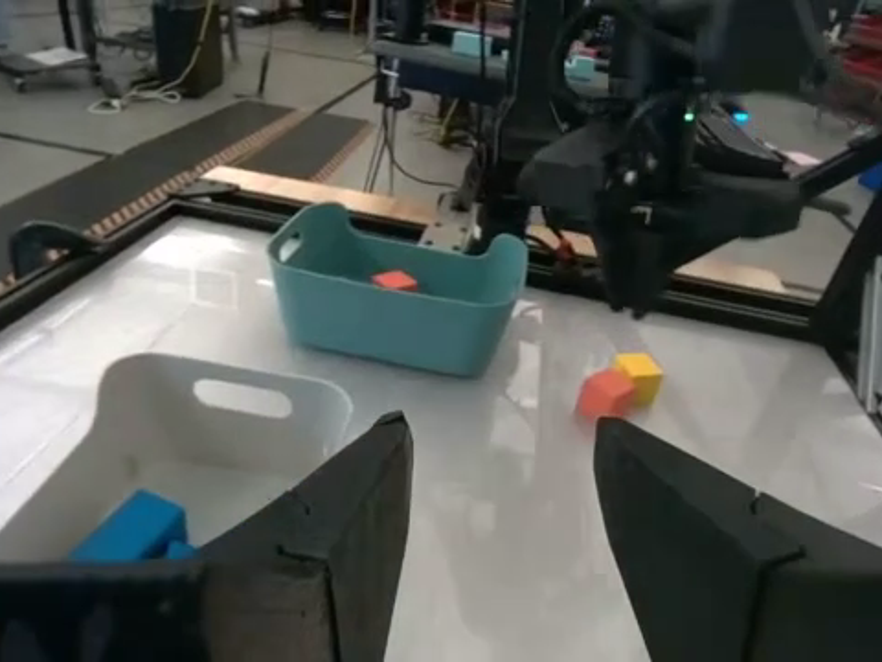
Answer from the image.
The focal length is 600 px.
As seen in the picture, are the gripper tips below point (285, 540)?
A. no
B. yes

A. no

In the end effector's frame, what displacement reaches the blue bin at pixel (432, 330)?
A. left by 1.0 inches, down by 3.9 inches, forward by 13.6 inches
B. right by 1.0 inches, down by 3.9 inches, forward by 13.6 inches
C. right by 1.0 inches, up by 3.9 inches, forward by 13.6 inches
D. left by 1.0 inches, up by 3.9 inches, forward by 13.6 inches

A. left by 1.0 inches, down by 3.9 inches, forward by 13.6 inches

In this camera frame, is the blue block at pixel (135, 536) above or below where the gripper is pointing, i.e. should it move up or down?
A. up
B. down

B. down

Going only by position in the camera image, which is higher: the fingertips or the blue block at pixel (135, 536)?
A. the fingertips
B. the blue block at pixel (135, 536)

A. the fingertips

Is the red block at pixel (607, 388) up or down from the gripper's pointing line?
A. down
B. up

A. down

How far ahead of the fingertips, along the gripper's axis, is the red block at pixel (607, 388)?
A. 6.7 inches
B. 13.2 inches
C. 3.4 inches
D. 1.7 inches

B. 13.2 inches

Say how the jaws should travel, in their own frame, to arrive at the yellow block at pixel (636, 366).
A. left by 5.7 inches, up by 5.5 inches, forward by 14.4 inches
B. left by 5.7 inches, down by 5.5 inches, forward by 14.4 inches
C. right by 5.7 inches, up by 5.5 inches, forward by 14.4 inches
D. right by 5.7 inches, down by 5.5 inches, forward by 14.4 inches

D. right by 5.7 inches, down by 5.5 inches, forward by 14.4 inches

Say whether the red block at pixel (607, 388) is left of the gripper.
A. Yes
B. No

B. No

